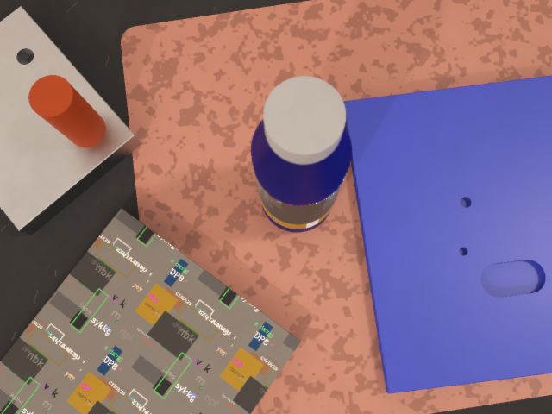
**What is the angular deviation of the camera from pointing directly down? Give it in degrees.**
11

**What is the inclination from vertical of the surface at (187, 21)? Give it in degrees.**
86

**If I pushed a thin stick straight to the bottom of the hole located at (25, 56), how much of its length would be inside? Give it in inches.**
0.5

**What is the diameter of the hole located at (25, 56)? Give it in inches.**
0.4

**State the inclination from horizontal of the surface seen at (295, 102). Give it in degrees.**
0

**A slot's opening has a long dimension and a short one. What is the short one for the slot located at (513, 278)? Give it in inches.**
0.8

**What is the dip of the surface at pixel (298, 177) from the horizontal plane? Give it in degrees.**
72

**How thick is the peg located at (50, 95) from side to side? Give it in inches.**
0.9

